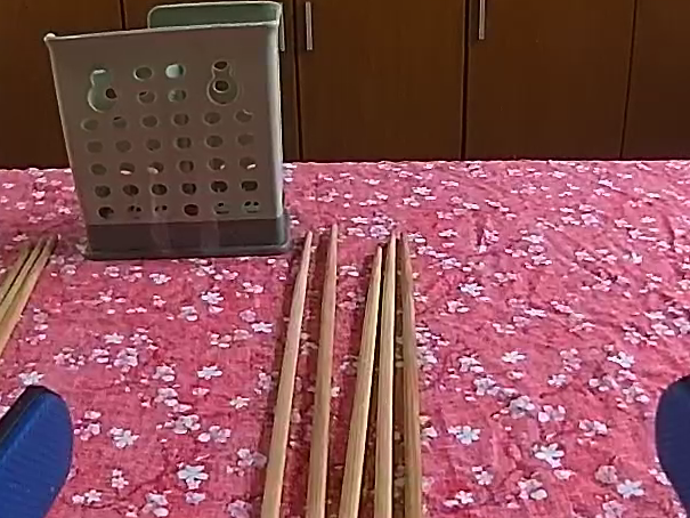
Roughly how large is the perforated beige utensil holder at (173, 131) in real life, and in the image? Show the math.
True span: about 15.8 cm
Edges: (162, 6), (175, 256)
Apparent span = sqrt((175 - 162)^2 + (256 - 6)^2) = 250 px
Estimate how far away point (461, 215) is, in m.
0.484
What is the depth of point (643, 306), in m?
0.379
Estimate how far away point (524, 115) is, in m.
1.669
